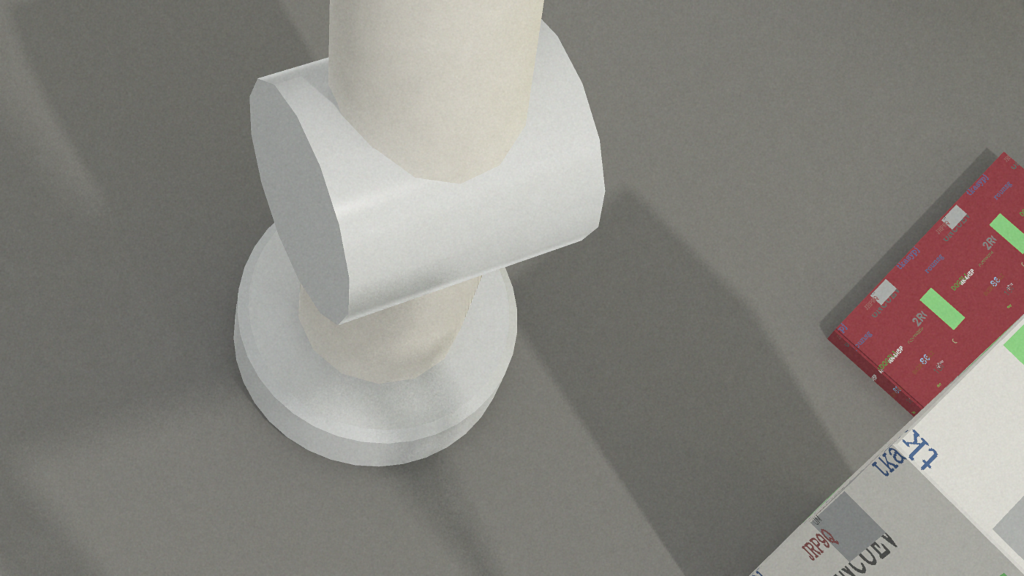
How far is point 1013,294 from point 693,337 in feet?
0.477

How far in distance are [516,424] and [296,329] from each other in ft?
0.332

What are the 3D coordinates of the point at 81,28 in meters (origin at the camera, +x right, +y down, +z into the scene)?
(-0.184, -0.111, 0.811)

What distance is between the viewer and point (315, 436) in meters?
0.732

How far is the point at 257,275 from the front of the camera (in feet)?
2.431

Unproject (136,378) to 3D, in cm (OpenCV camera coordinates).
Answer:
(-14.8, 3.6, 75.1)

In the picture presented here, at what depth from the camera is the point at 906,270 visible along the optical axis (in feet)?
2.708

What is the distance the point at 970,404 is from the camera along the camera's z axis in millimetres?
586

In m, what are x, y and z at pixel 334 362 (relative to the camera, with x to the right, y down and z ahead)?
(-0.068, 0.028, 0.727)

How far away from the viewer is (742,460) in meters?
0.785

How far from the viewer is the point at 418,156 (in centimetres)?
58.4

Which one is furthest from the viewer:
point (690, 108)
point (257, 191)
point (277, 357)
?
point (690, 108)

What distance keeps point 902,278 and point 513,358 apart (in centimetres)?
17.6

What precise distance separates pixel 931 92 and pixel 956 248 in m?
0.086

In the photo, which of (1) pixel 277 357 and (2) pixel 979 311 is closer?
(1) pixel 277 357

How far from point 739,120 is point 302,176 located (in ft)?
0.992

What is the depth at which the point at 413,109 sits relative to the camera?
1.863ft

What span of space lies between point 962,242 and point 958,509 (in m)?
0.286

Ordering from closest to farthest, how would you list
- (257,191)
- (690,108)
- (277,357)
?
(277,357), (257,191), (690,108)

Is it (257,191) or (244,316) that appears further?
(257,191)

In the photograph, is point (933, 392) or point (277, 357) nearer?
point (277, 357)

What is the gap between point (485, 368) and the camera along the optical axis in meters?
0.743

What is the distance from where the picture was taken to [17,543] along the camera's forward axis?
71.6 cm
